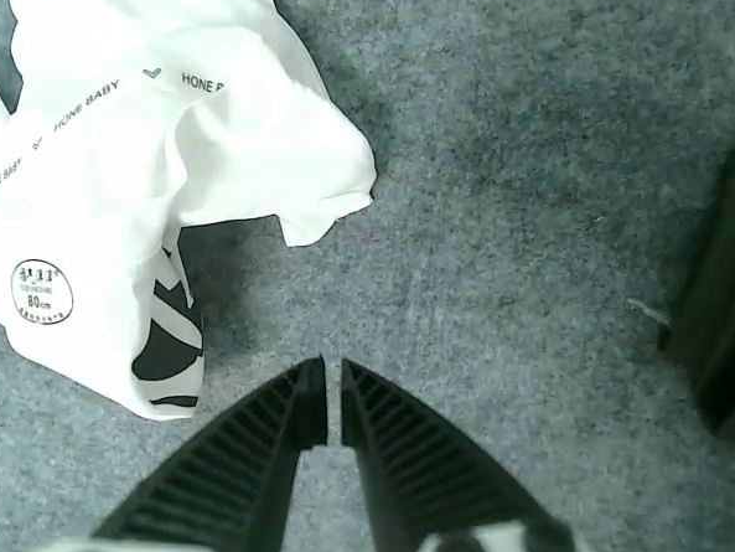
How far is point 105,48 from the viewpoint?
21.2cm

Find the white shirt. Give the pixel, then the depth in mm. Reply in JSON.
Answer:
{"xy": [123, 142], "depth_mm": 177}

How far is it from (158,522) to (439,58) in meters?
0.204

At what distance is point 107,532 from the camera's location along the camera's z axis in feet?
0.258

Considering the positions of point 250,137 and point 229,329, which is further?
point 229,329

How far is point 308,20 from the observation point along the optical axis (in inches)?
9.20

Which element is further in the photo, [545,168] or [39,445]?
[39,445]

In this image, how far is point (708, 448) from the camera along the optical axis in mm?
241

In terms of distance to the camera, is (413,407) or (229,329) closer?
(413,407)

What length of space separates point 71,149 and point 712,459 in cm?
27.8

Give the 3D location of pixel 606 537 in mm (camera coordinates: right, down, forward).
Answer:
(105, 115, 248)

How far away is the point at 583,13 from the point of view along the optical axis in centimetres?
22.5

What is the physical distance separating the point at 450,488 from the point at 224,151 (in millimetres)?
145

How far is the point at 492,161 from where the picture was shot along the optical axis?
0.765 ft

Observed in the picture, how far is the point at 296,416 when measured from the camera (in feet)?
0.381

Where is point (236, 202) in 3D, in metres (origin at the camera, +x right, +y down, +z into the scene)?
(-0.048, -0.026, 0.202)

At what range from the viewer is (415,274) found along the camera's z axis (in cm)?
24.2

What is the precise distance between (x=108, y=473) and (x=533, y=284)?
0.215 meters
